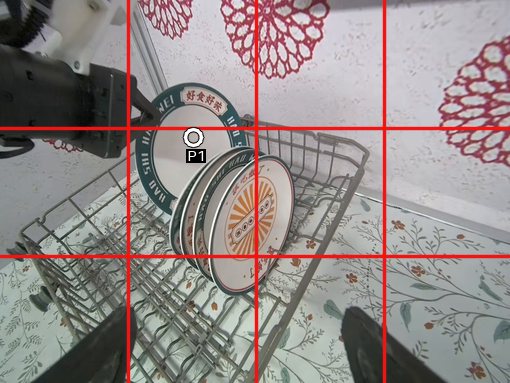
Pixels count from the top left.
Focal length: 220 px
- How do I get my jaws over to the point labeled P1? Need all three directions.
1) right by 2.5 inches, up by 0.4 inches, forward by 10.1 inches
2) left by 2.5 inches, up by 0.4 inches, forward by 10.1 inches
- 2)
